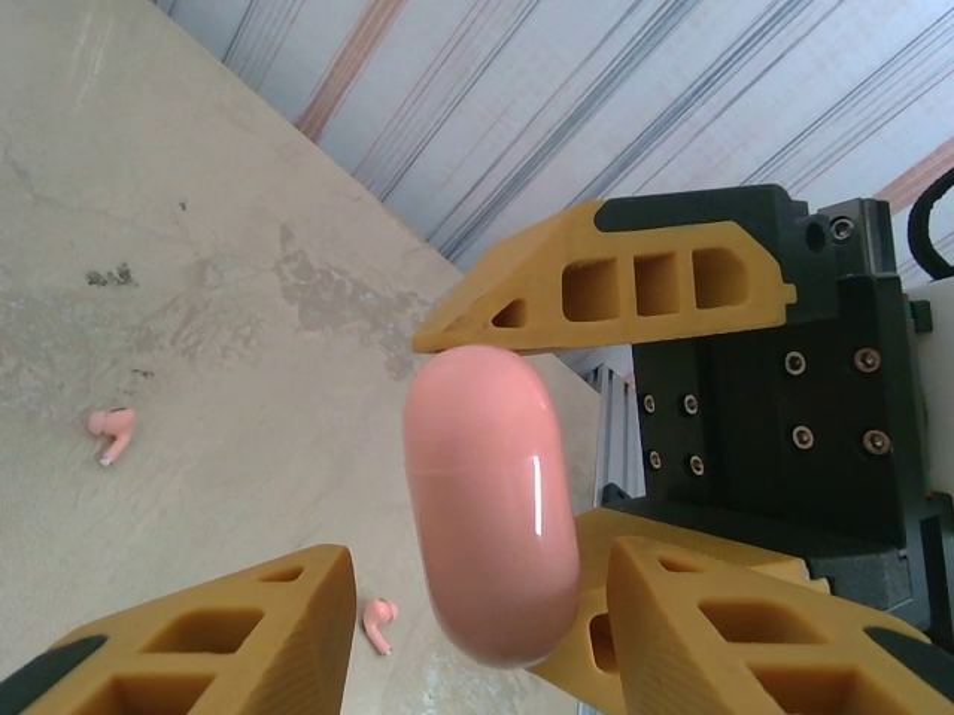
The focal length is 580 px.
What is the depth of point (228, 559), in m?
0.319
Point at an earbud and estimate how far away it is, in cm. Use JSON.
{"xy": [117, 423], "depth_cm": 31.1}
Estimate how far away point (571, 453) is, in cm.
60.3
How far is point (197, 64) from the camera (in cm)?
57.2
